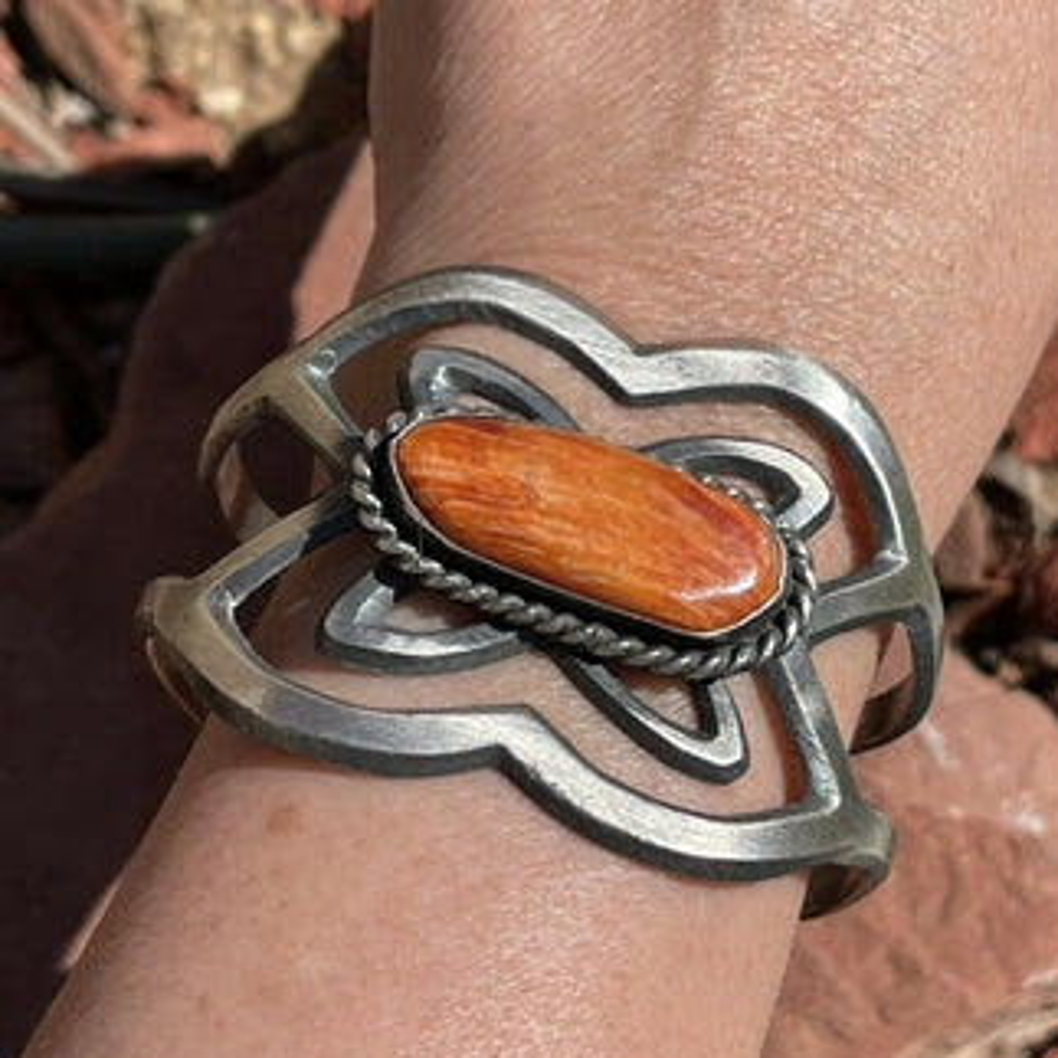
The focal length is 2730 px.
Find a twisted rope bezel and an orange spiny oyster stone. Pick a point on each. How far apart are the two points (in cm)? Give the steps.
Twisted rope bezel: pixel (571, 620), depth ≈ 21.9 cm
Orange spiny oyster stone: pixel (591, 519), depth ≈ 21.7 cm
Offset across the image ≈ 0.8 cm
Depth offset = 21.9 - 21.7 = 0.2 cm
Total distance = √(offset across the image² + depth offset²) = √(0.8² + 0.2²) = 0.8 cm
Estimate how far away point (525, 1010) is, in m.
0.21
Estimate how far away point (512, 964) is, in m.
0.21
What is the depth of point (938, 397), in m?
0.26
